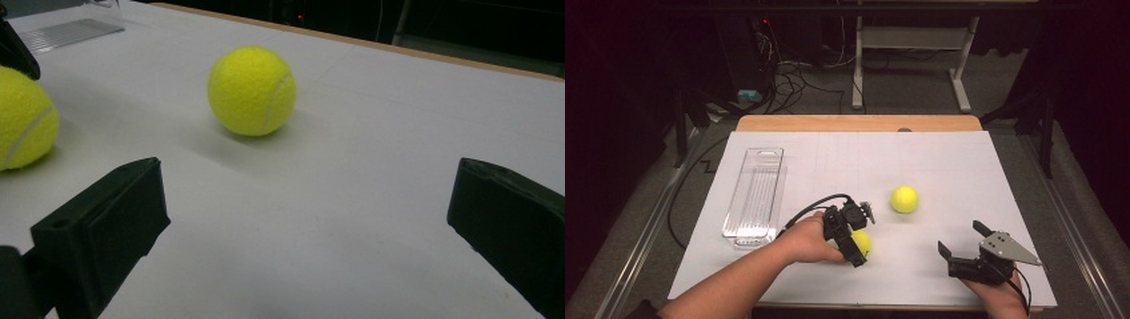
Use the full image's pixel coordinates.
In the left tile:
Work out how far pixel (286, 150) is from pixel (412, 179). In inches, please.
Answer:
3.6 in.
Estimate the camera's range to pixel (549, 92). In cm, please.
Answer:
32.3 cm.
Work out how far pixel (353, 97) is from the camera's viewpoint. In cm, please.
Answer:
29.3 cm.
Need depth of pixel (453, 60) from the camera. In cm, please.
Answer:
40.7 cm.
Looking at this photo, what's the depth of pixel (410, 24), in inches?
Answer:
54.0 in.
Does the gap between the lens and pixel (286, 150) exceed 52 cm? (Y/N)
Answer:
N.
